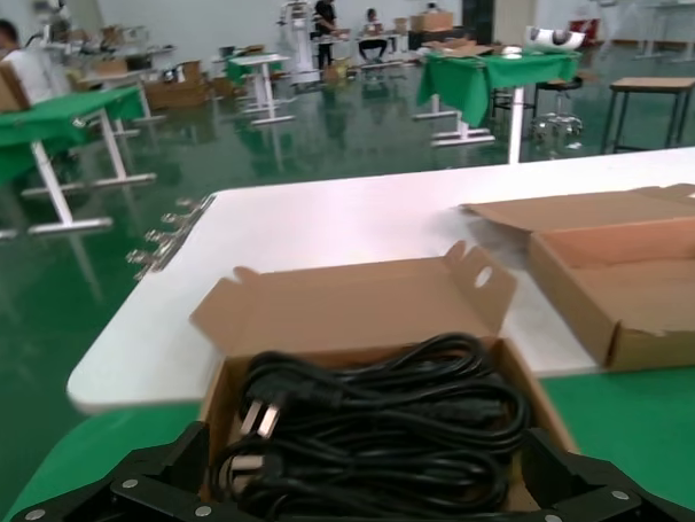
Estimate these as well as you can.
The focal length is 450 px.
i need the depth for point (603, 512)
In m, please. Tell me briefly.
The range from the camera to point (603, 512) is 0.095 m.

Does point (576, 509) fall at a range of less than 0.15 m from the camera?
Yes

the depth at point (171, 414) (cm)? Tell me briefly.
Measured from the camera, point (171, 414) is 38.3 cm away.

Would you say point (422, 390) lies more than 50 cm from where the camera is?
No

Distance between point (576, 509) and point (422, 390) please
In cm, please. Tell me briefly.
A string stretched from point (576, 509) to point (422, 390) would measure 23.4 cm.

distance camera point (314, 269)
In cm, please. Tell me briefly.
Looking through the camera, point (314, 269) is about 54.9 cm away.

